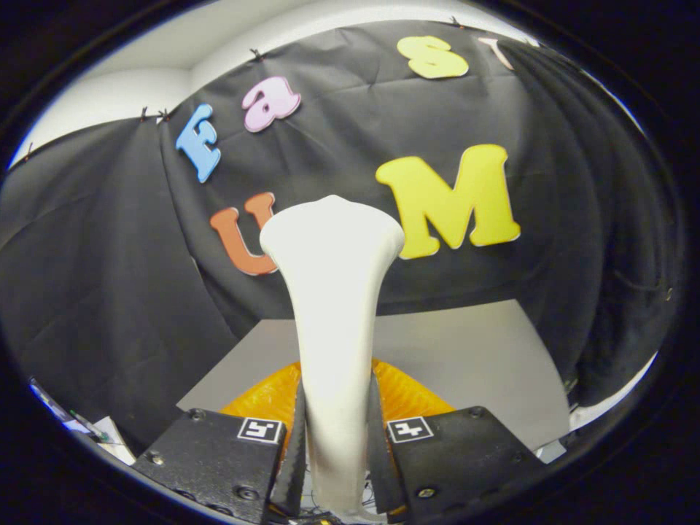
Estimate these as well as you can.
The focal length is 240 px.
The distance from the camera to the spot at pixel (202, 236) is 80 cm.
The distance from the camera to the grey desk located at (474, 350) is 28 cm.
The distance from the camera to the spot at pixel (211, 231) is 80 cm.
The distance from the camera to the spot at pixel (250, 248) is 78 cm.
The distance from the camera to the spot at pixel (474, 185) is 52 cm.
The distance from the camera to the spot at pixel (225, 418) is 6 cm.
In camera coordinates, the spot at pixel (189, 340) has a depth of 77 cm.
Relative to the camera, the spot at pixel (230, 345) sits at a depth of 96 cm.
